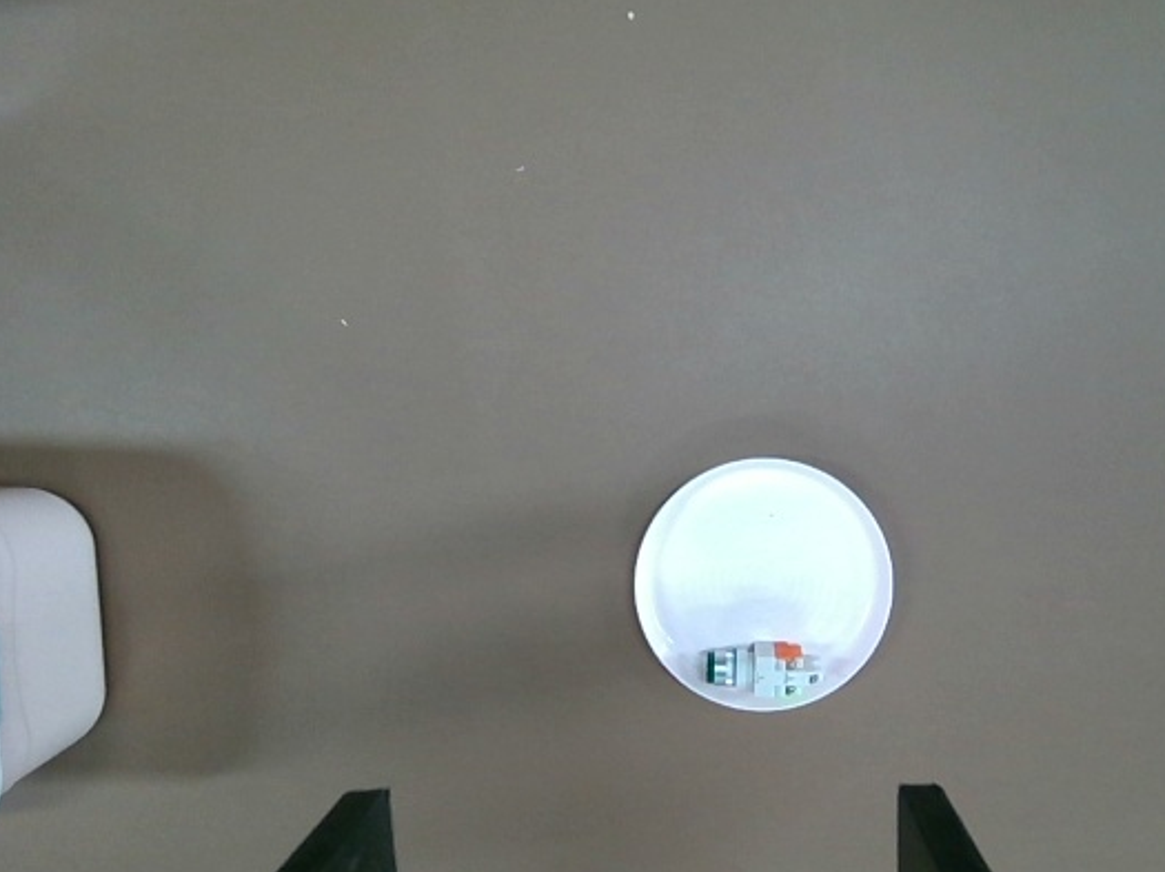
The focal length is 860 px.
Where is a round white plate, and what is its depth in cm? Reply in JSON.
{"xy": [764, 549], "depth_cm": 62.5}
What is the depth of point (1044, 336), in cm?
60.9
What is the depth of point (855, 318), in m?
0.611
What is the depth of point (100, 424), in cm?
63.1
